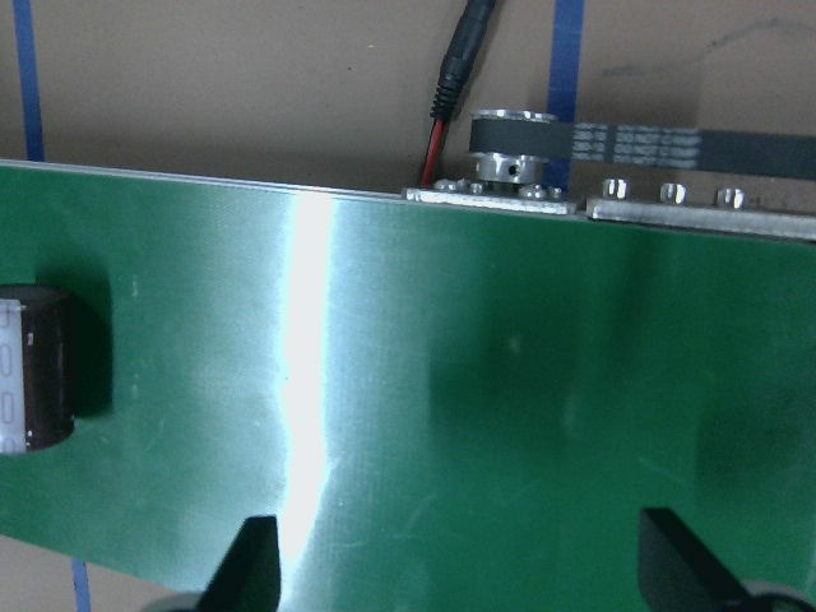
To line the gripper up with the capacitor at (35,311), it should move 132 mm to the left and 54 mm up.
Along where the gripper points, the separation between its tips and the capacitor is 33 mm.
